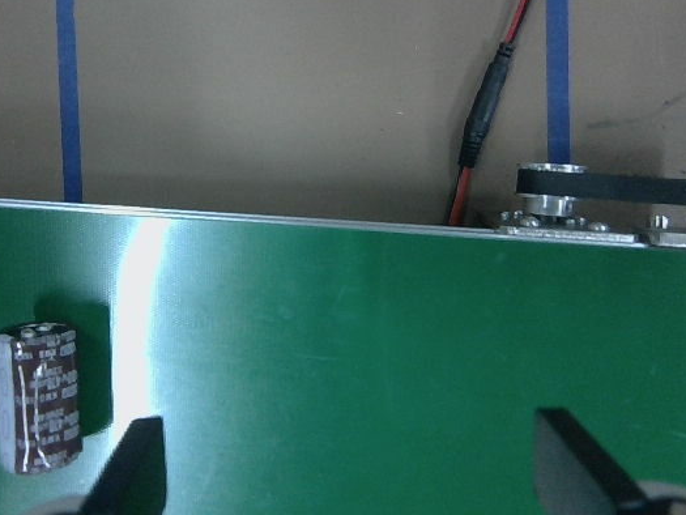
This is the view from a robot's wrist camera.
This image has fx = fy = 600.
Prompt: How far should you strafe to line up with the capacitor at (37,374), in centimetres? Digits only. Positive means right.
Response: -11.6

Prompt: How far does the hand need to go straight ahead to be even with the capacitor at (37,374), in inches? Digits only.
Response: 3.0

